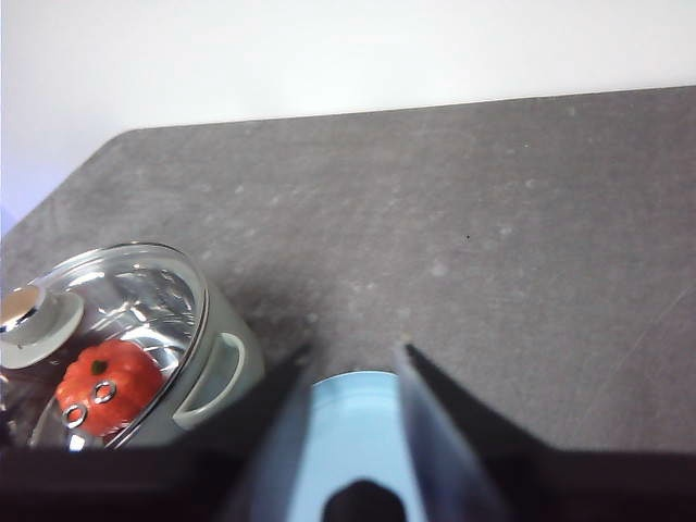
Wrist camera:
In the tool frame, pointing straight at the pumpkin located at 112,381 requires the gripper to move down.
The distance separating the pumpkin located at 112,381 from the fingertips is 13 inches.
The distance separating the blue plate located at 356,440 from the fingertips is 12 inches.
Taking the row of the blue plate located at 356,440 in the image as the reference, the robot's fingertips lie above it.
